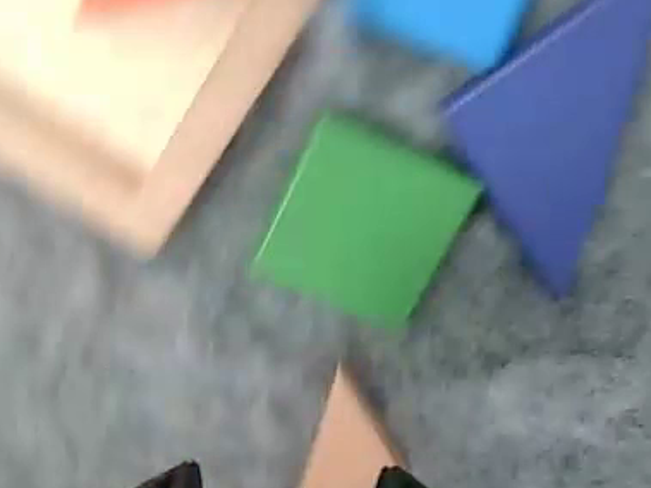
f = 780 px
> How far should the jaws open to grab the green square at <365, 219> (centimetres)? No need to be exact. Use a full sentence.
The span of the green square at <365, 219> from edge to edge is 3 centimetres.
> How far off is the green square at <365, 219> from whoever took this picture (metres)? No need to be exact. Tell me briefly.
The depth of the green square at <365, 219> is 0.15 metres.
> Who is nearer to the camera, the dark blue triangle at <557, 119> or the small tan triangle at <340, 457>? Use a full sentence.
Of the dark blue triangle at <557, 119> and the small tan triangle at <340, 457>, the camera is closer to the dark blue triangle.
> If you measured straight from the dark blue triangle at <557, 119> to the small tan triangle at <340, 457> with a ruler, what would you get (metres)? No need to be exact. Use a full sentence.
The distance from the dark blue triangle at <557, 119> to the small tan triangle at <340, 457> is 0.08 metres.
